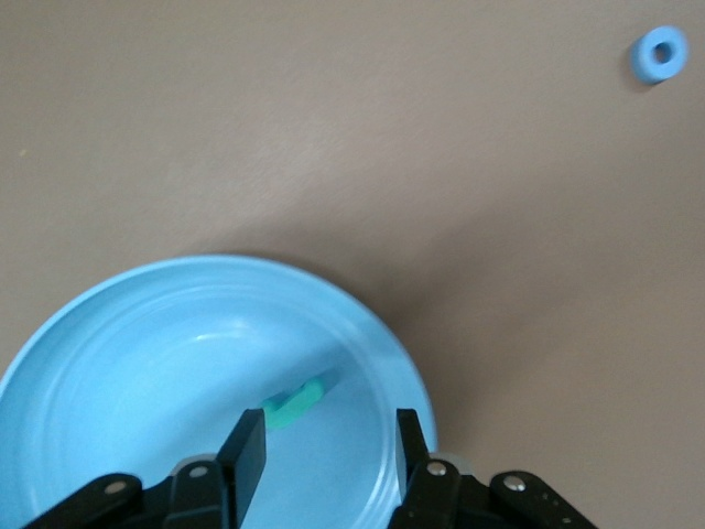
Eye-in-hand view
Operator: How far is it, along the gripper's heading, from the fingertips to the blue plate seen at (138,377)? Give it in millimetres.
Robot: ~36 millimetres
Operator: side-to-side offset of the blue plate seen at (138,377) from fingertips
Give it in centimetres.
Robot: left 9.2 centimetres
